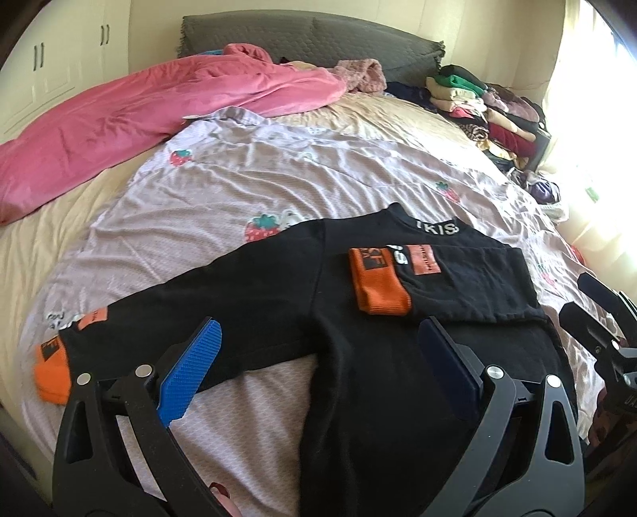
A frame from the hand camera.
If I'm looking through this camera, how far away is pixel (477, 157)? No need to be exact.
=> about 82 cm
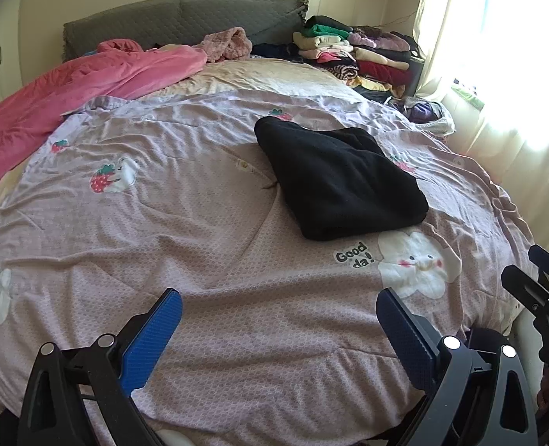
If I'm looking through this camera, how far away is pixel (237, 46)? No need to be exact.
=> about 135 cm
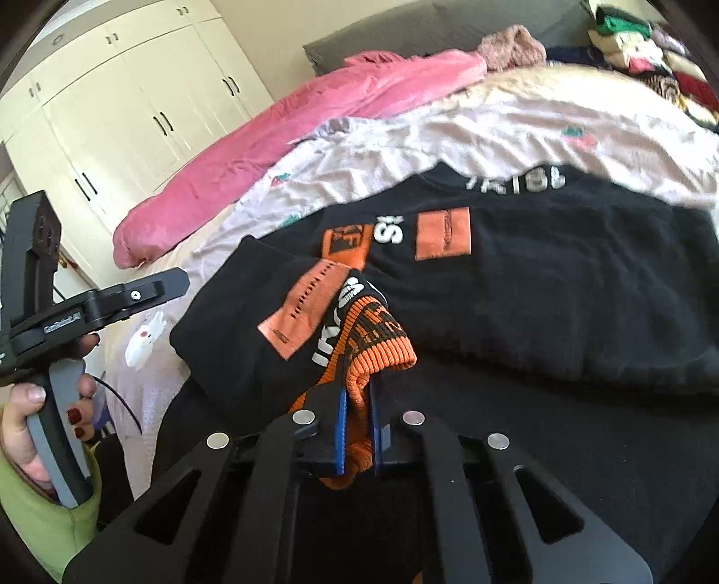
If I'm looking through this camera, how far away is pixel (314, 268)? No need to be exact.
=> about 20 cm
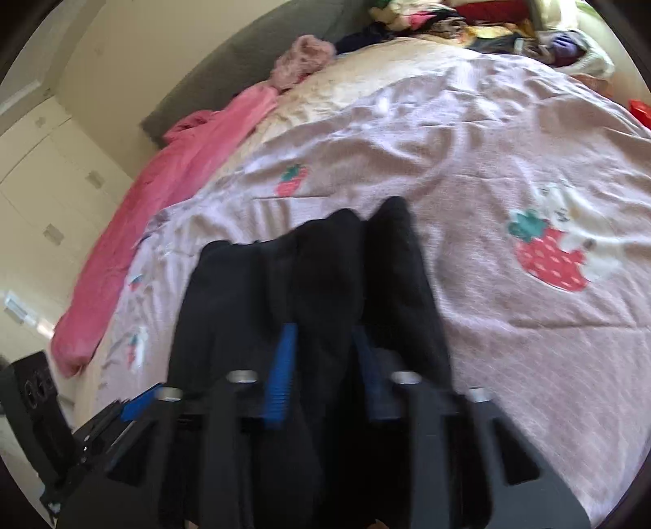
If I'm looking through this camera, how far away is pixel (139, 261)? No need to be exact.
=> about 62 cm
